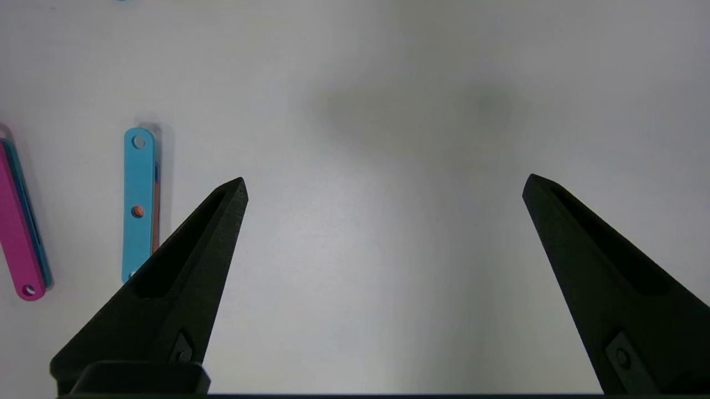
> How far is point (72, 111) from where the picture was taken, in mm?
Its depth is about 256 millimeters.
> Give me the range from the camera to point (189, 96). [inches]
Roughly 10.0 inches.
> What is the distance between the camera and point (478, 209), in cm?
That's 26.9 centimeters.
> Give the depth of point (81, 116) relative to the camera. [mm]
Approximately 257 millimeters.
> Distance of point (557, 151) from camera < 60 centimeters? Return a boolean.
True
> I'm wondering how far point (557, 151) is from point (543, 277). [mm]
97 millimeters or so.
